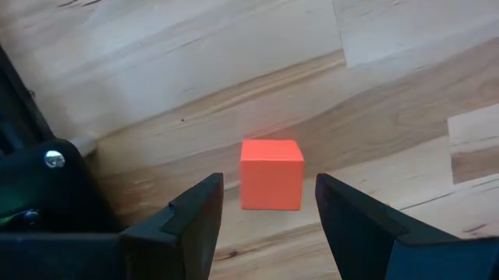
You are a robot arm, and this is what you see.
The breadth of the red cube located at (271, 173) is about 29 millimeters.
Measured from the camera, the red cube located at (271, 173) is 118 millimeters away.
